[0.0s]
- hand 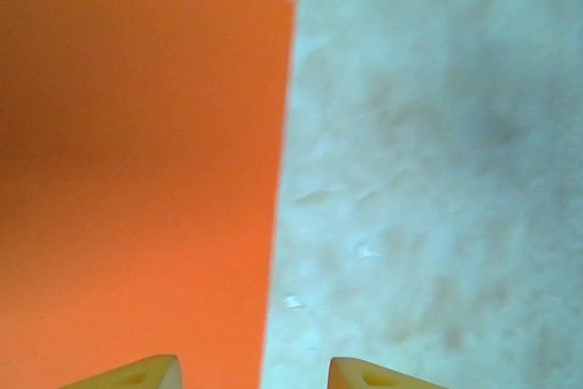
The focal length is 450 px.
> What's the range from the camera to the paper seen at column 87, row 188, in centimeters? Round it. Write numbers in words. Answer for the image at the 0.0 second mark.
Fourteen centimetres.
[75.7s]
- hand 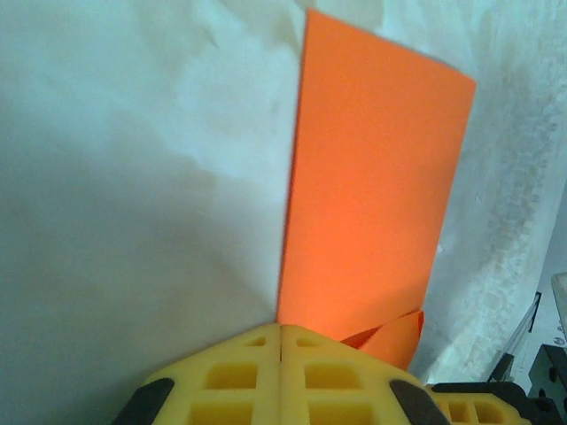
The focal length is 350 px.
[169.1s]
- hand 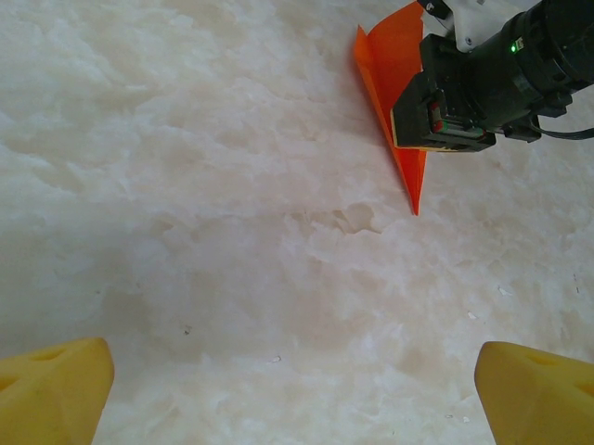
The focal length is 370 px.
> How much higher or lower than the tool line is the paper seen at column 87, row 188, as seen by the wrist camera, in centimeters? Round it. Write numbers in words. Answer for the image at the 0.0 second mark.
Two centimetres up.
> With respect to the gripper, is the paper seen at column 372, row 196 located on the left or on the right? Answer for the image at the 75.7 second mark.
Right.
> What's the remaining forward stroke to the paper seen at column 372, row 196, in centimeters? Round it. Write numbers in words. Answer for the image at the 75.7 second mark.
Four centimetres.
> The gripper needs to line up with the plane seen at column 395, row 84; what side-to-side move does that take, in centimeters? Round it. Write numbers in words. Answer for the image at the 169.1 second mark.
Nine centimetres right.
